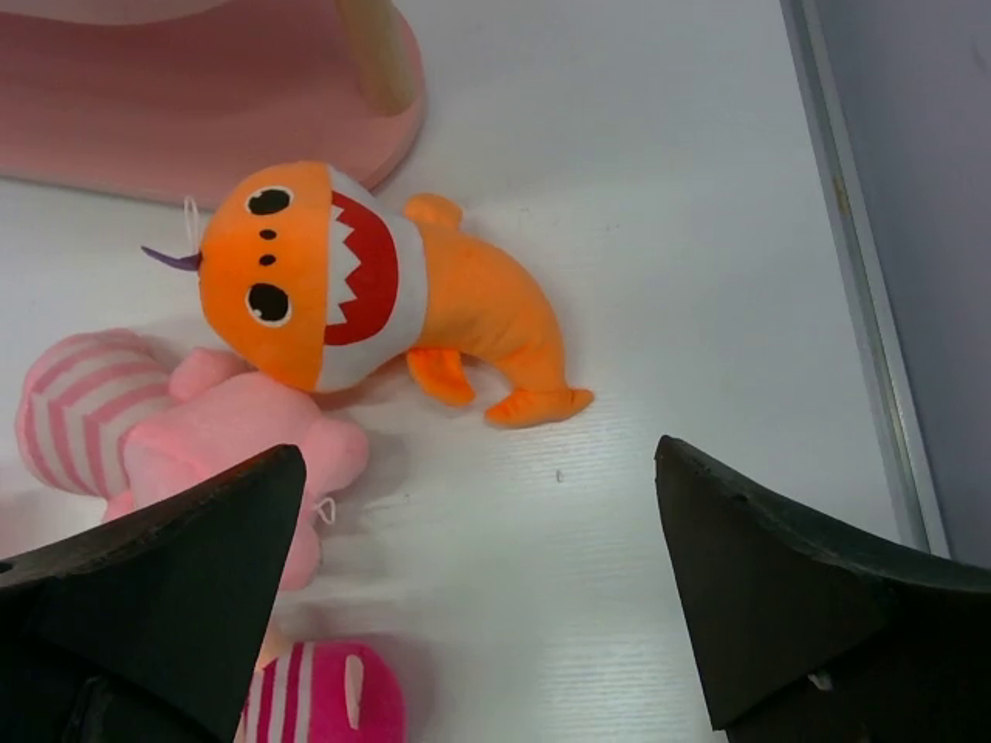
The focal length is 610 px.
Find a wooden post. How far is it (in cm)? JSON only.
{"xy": [369, 22], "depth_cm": 31.6}
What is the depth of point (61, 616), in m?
0.067
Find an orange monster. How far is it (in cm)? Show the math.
Location: (325, 285)
Edge pixels: (200, 244), (562, 347)
Size in the image = √((562 − 200)² + (347 − 244)²) = 376 px
Actual size ≈ 19.9 cm
Distance from the camera = focal length × actual size ÷ size in the image = 610 × 19.9 ÷ 376 = 32.3 cm
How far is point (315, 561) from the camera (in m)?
0.295
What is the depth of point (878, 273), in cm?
40.1
